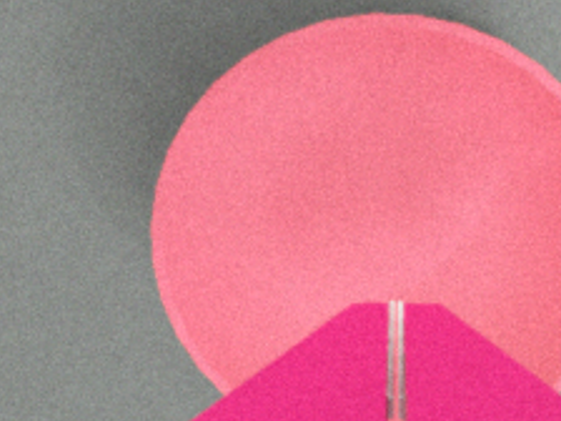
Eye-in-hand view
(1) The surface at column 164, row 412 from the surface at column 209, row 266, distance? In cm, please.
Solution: about 6.8 centimetres
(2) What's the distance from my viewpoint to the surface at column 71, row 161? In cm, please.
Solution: about 22.9 centimetres
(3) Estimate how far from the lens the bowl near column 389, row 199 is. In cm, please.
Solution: about 21.1 centimetres
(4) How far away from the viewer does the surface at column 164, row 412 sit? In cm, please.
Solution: about 25.6 centimetres
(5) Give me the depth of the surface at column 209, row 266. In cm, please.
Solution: about 21.7 centimetres
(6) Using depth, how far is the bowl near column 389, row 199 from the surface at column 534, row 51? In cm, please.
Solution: about 6.3 centimetres
